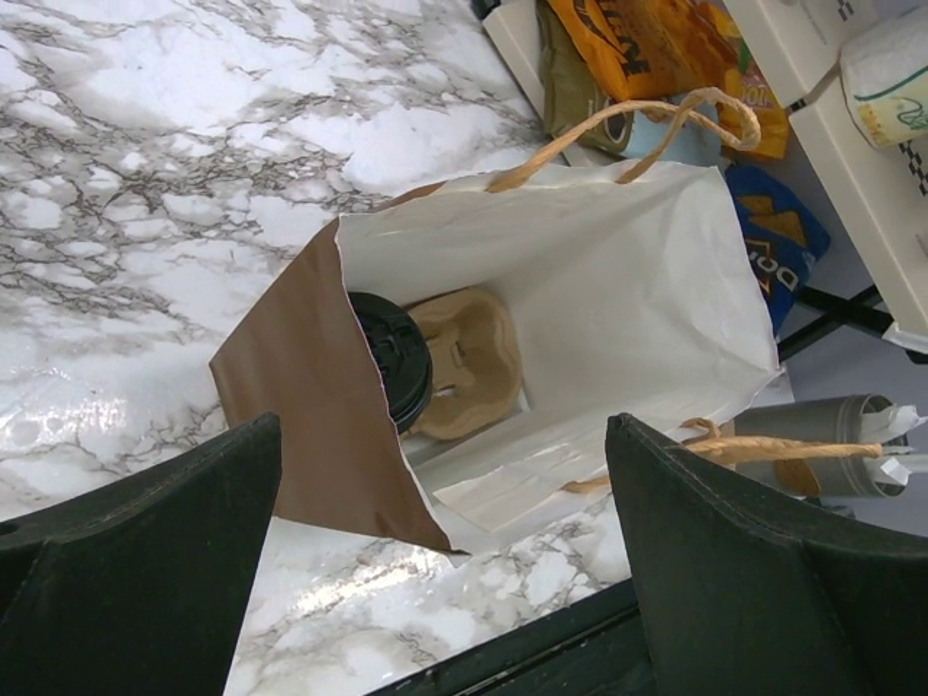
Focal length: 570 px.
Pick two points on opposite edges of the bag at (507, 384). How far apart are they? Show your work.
Actual size ≈ 12.7 cm
Edge pixels: (432, 184), (557, 518)
Size in the image = √((557 - 432)² + (518 - 184)²) = 357 px
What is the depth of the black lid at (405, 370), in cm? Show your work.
Actual size ≈ 6.9 cm
Edge pixels: (379, 296), (420, 413)
Size in the image = √((420 - 379)² + (413 - 296)²) = 124 px
Depth = focal length · actual size / size in the image = 570 · 6.9 / 124 = 31.7 cm
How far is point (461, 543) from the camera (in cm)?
18.3
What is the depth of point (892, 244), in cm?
47.3
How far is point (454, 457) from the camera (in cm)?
39.6
